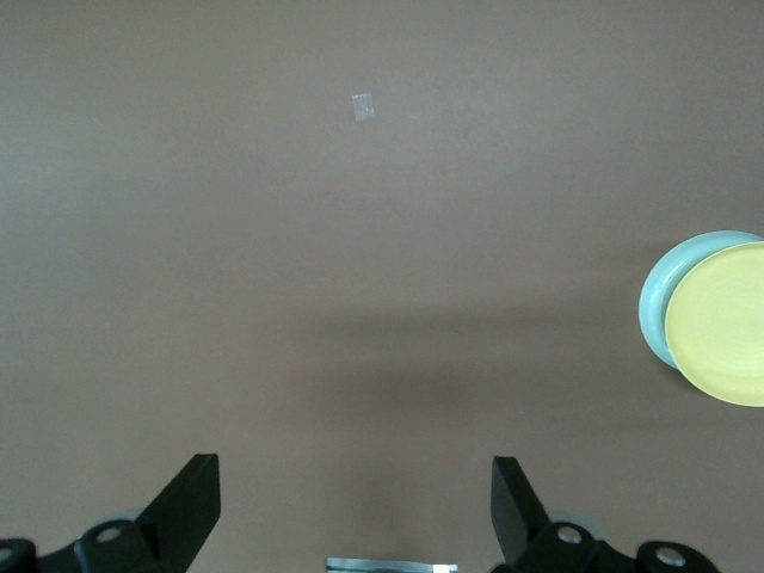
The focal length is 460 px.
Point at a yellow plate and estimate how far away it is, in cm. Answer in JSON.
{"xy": [714, 313], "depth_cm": 54.6}
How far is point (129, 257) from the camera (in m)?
0.640
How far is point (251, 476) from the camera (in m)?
0.681
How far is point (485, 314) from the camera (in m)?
0.592
